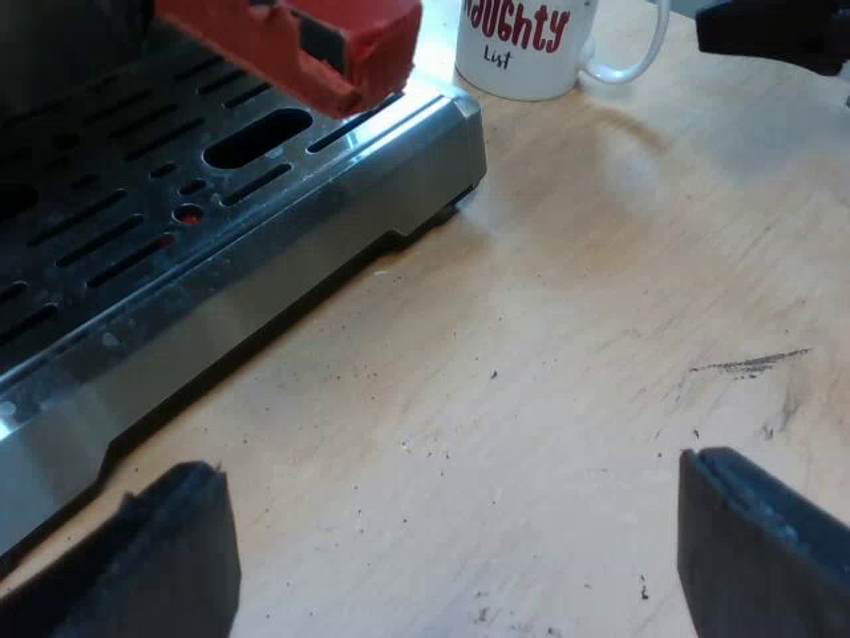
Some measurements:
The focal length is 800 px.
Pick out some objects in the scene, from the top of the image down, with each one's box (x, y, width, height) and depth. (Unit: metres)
- white mug: [456, 0, 215, 101], 0.472 m
- red plastic part: [155, 0, 267, 118], 0.129 m
- silver espresso machine: [0, 0, 486, 569], 0.305 m

